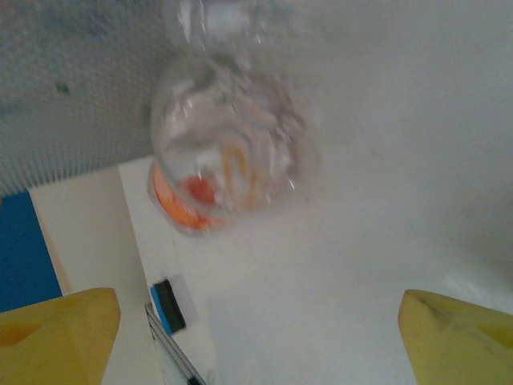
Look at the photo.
how about the orange-labelled bottle at (225, 168), up or down from the gripper axis in the gripper cam?
up
Do I correct left or right to get aligned with the orange-labelled bottle at (225, 168)?
left
How far from the camera would you say the orange-labelled bottle at (225, 168) is? Report lengths in inches. A rough figure will do.
5 inches
